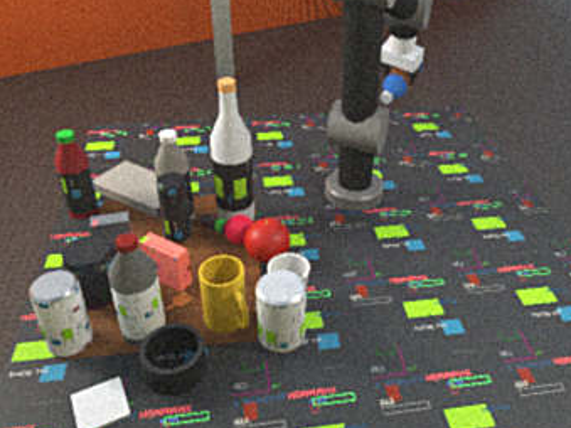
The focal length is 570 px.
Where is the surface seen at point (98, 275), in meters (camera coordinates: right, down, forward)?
(-0.298, 0.096, 0.944)

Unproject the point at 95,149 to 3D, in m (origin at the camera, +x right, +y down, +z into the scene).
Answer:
(-0.460, -0.159, 1.405)

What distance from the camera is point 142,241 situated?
1.006m

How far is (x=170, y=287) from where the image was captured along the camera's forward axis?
3.367 ft

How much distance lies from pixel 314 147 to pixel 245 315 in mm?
623

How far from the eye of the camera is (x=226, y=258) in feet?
3.063

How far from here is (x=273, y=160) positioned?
135.5 cm

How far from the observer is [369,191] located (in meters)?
1.191

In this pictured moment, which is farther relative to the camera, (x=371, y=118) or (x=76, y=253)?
(x=371, y=118)

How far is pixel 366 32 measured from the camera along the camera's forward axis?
0.963 meters

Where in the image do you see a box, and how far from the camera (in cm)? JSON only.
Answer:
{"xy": [167, 260], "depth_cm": 98.8}

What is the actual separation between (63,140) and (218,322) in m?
0.466

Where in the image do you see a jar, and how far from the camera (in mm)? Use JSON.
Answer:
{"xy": [91, 268], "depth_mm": 934}

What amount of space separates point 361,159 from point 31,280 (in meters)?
1.375

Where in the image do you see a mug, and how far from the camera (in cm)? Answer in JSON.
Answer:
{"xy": [223, 297], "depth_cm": 89.4}

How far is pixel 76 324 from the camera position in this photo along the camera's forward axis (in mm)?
885

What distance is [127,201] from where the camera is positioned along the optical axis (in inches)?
47.70

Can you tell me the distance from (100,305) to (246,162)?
35.3 centimetres

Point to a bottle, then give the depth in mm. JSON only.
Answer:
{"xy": [135, 290], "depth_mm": 855}
